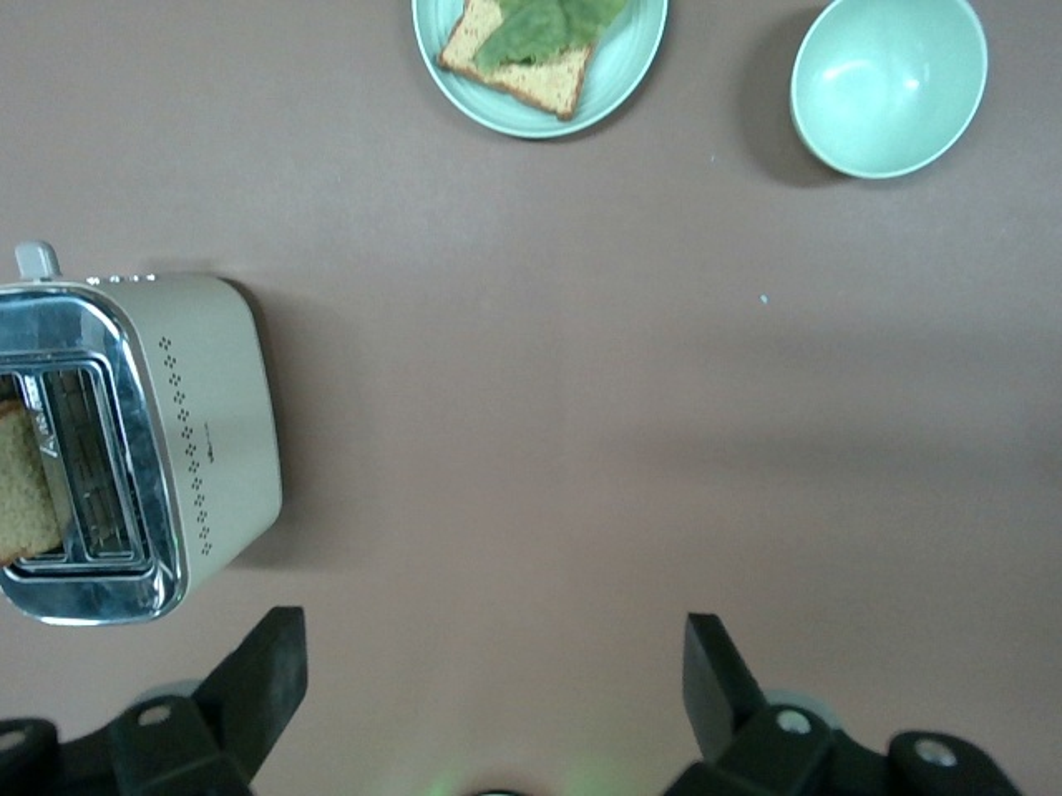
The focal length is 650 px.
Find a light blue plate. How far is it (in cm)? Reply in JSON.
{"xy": [628, 48], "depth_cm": 50.6}
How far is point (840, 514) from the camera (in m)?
0.586
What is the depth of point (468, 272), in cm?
56.4
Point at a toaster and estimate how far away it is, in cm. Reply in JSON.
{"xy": [135, 372], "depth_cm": 42.8}
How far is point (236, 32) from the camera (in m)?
0.534
